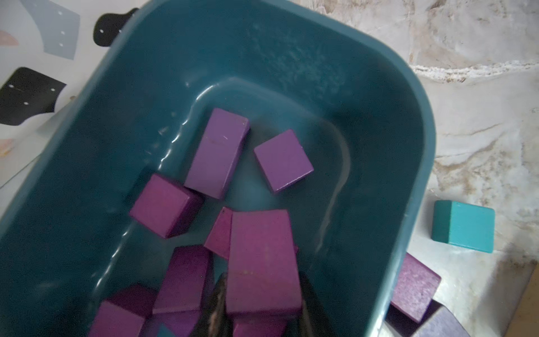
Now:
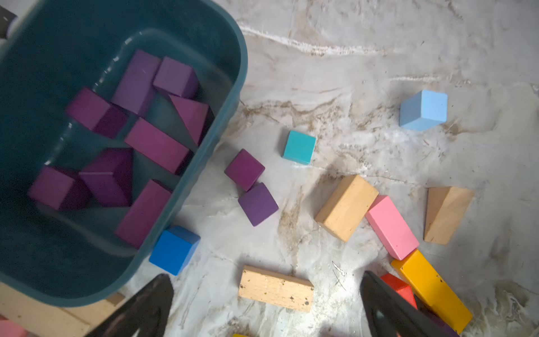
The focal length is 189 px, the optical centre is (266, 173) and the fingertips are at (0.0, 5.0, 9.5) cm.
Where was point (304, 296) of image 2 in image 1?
out of view
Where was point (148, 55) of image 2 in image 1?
[231, 115]
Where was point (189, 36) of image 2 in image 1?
[282, 82]
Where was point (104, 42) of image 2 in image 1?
[172, 104]
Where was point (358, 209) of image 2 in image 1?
out of view
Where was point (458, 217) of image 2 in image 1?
out of view
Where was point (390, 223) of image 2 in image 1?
out of view
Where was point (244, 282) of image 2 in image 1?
out of view
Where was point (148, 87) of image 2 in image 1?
[232, 159]
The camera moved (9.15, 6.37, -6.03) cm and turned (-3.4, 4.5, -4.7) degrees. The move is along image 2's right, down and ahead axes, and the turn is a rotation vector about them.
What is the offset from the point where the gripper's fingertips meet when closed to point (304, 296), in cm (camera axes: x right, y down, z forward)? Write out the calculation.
In image 1: out of view, so can't triangulate
Depth by eye ≈ 18.9 cm
Right of the camera ≈ 3.8 cm
Down from the camera ≈ 11.5 cm
From the fingertips = (right, down, depth) − fingertips = (3.8, 11.5, 18.9) − (0.0, 5.0, 9.5) = (3.8, 6.5, 9.4) cm
Between the fingers? no
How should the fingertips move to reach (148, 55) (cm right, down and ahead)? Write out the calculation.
In image 1: (231, 115)
Lens distortion: small
Without the rotation = (231, 115) rotated by (3.4, -4.5, 4.7) degrees = (220, 98)
Shift in x = 220 − 148 = 72 px
Pixels from centre = 220 − 266 = -46 px
Depth = (focal length × move right − pixels from centre × move ahead) / shift = (189 × 9.15 − (-46) × (-6.03)) / 72 = (1729.35 − 277.38) / 72 = 1451.97 / 72 = 20.2 cm
Right of the camera ≈ -12.6 cm
Down from the camera ≈ -11.9 cm
From the fingertips = (right, down, depth) − fingertips = (-12.6, -11.9, 20.2) − (0.0, 5.0, 9.5) = (-12.6, -16.9, 10.7) cm
Between the fingers? no
